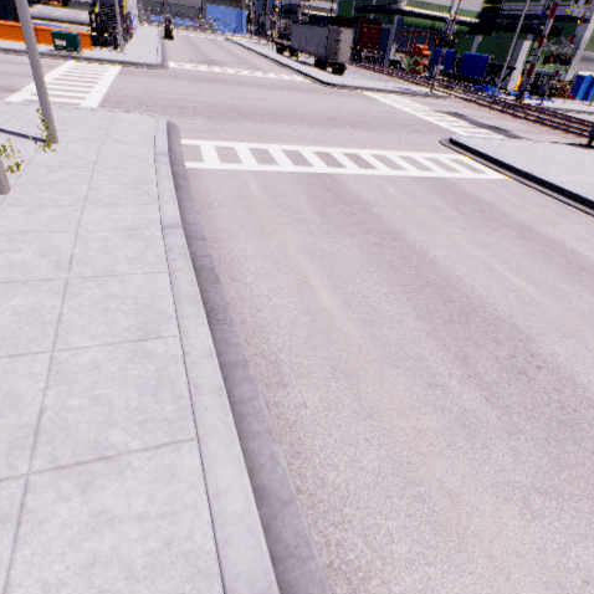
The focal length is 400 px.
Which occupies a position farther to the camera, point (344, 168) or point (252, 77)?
point (252, 77)

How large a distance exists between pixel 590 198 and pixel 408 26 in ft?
186

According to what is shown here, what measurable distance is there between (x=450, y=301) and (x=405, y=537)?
402cm

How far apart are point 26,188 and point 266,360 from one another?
6054 mm

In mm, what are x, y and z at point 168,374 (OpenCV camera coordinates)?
(-1290, 790, 4012)

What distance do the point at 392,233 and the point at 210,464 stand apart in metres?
6.44

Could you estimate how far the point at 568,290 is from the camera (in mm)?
7087

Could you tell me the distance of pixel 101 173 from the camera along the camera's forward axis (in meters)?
8.63

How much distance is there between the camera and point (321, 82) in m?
30.9

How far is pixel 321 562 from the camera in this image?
2.86 m

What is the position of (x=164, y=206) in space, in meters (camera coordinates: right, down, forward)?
(-2.42, -1.64, 7.46)

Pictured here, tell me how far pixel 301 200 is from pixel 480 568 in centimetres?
786

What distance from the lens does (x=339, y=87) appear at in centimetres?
3000

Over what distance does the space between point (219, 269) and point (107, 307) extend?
1957 mm

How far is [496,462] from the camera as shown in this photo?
12.5 ft

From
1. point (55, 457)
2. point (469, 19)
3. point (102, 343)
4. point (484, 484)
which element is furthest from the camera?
point (469, 19)

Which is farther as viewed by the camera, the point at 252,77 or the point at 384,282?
the point at 252,77

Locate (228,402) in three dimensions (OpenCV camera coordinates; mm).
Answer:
(-653, 1010, 3777)

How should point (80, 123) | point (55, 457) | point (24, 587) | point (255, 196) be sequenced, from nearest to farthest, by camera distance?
point (24, 587), point (55, 457), point (255, 196), point (80, 123)

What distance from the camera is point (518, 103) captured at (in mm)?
34544

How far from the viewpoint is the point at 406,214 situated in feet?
30.9

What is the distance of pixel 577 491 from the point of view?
364 centimetres

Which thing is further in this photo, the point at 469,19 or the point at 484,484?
the point at 469,19
